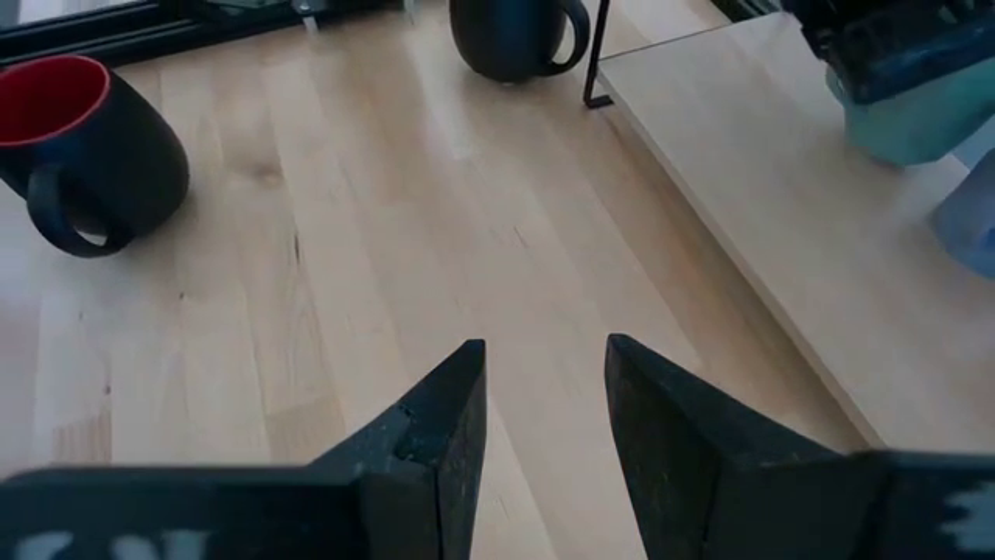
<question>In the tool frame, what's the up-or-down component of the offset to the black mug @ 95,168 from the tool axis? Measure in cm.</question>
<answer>up 1.0 cm</answer>
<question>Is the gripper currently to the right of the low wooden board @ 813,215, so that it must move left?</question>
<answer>nope</answer>
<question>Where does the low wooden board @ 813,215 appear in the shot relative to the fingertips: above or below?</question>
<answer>above</answer>
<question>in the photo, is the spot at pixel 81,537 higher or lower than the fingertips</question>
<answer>lower</answer>
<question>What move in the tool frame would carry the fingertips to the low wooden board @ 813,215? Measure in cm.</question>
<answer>right 20.8 cm, down 2.4 cm, forward 24.9 cm</answer>
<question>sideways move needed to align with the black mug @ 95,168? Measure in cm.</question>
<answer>left 27.2 cm</answer>
